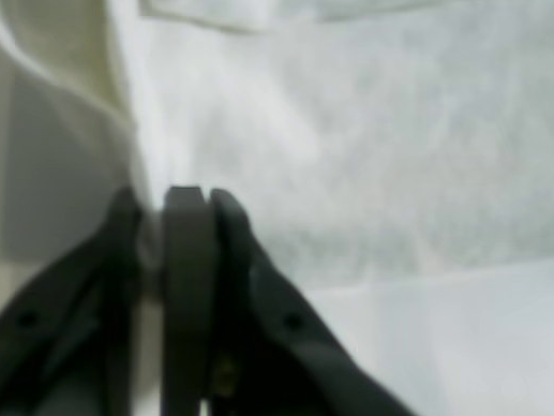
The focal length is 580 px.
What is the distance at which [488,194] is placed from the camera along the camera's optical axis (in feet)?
0.452

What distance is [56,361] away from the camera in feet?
0.241

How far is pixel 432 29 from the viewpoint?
14.4 centimetres

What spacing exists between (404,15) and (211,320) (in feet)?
0.288

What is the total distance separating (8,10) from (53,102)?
0.022 metres

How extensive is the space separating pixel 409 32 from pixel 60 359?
0.107 m

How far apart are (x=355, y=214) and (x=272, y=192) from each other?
0.060 ft

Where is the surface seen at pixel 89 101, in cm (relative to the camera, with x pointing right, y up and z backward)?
(-4.0, 2.2, -12.0)

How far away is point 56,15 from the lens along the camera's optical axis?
0.404ft

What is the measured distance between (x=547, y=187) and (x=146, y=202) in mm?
89

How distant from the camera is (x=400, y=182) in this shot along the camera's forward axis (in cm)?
13.4

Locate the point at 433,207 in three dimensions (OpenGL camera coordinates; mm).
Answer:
(32, 0, -135)

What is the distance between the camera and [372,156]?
0.438ft

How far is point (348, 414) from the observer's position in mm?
69

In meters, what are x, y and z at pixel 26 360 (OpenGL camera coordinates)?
(-0.032, -0.020, -0.069)

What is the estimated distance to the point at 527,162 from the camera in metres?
0.141

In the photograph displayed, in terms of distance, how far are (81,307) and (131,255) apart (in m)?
0.015

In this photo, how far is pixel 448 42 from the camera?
14.3 centimetres
